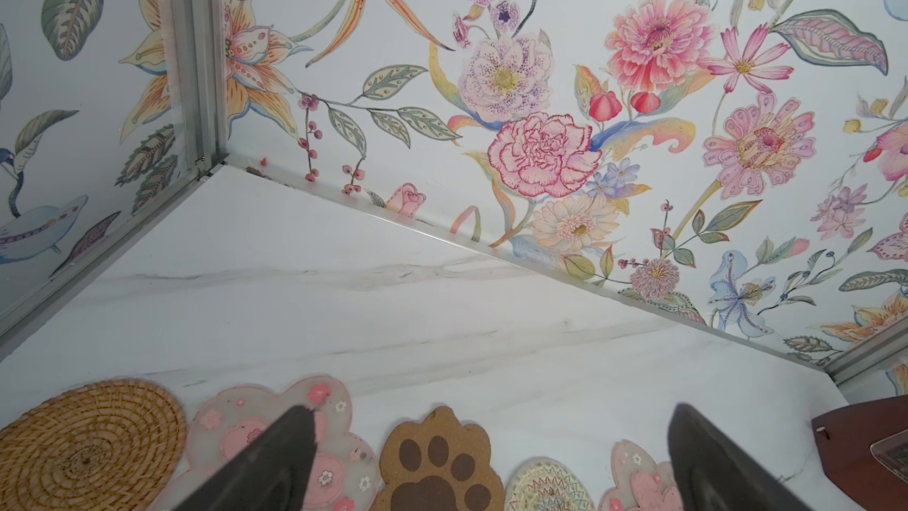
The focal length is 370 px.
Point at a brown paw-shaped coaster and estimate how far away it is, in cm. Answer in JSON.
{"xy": [437, 508], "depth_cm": 30.8}
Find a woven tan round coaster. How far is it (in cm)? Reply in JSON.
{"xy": [71, 471], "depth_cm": 24.4}
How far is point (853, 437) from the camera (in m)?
0.523
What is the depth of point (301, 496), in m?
0.090
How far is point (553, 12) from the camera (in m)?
0.430
